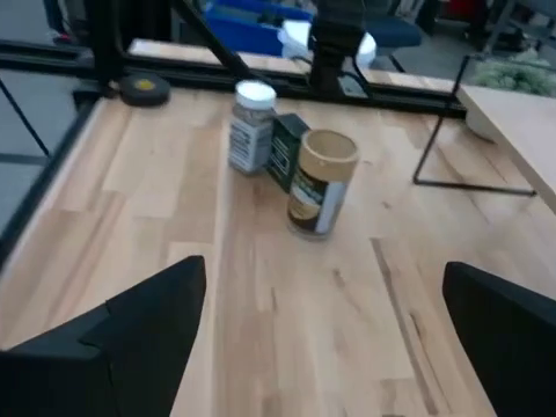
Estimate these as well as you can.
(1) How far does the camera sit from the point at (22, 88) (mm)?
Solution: 2159
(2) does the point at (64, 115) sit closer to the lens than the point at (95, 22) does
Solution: no
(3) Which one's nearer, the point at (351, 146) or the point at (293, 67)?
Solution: point at (351, 146)
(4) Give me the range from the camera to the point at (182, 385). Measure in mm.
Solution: 290
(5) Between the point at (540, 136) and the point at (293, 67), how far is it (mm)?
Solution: 505
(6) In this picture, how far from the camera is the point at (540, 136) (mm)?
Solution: 372
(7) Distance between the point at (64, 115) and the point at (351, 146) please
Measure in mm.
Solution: 2065
